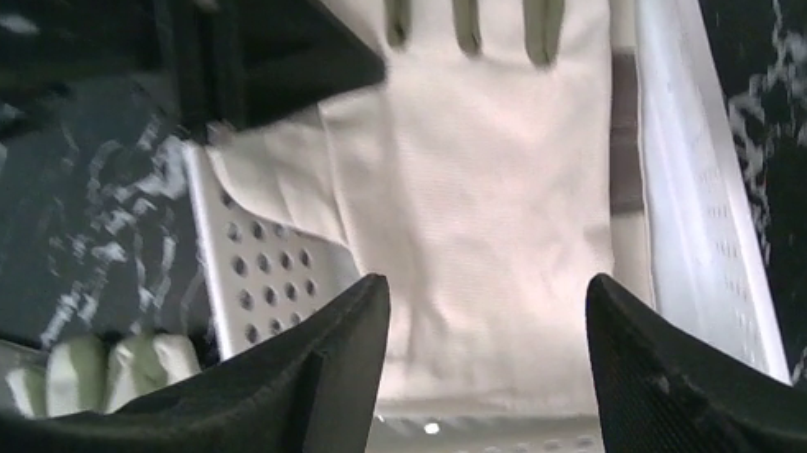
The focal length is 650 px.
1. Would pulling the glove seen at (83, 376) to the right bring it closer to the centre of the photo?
yes
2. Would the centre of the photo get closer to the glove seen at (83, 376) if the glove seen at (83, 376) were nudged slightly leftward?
no
